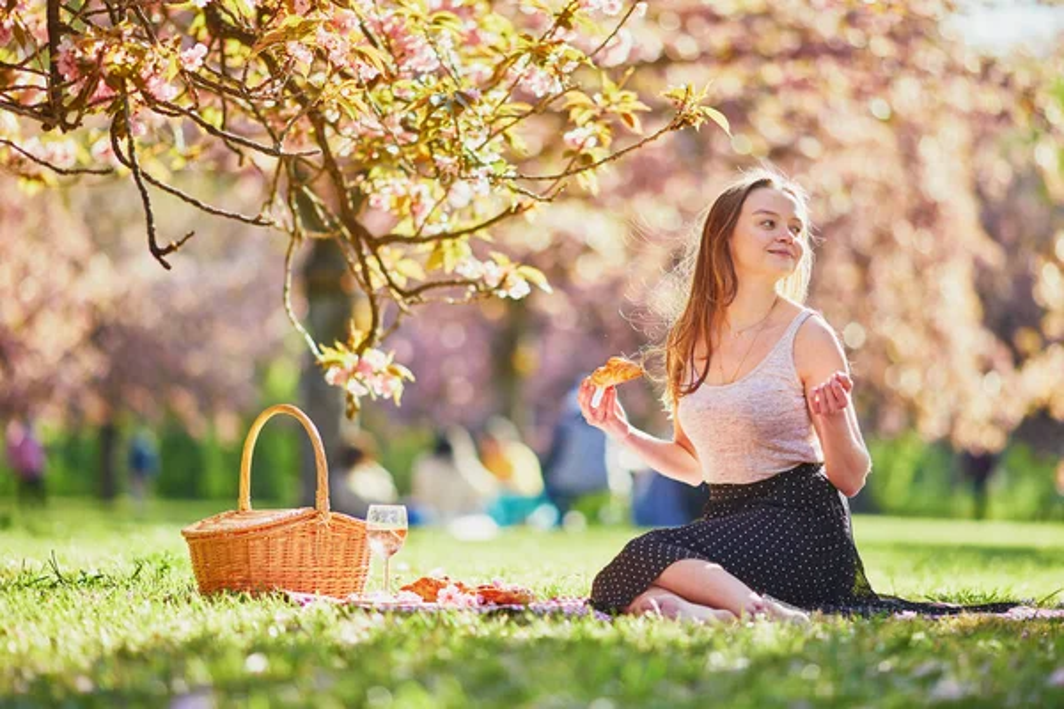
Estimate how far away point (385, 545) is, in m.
5.432
